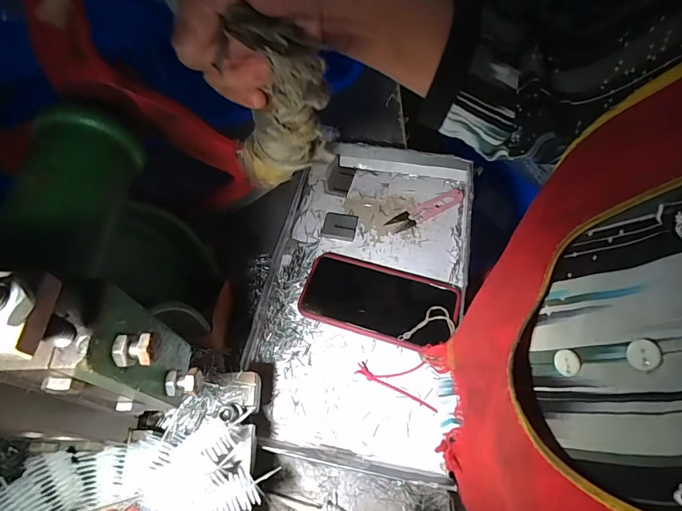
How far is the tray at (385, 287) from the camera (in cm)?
44.9
